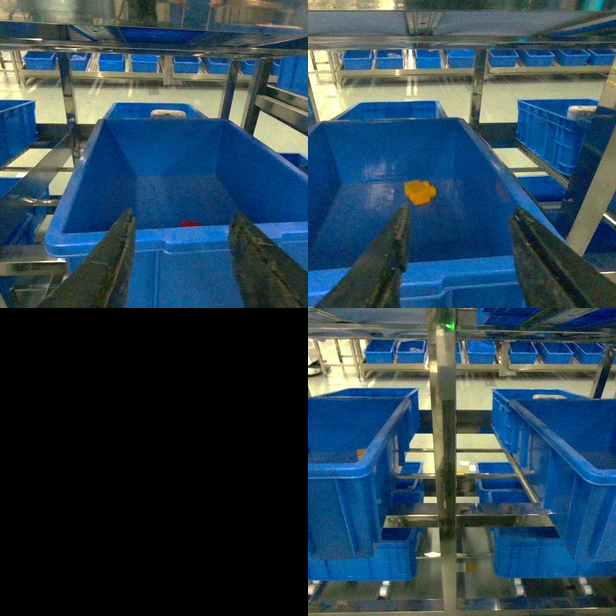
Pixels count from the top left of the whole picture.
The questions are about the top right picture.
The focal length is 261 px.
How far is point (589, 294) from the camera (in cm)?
6.1
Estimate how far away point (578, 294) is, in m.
0.062
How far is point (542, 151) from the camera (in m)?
0.865
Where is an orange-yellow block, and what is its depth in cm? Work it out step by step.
Position in the image: (420, 190)
Endpoints: (404, 192), (436, 192)
Apparent size = 436 - 404 = 32 px
Actual size ≈ 7.6 cm
Distance = focal length × actual size / apparent size = 261 × 7.6 / 32 = 62.0 cm
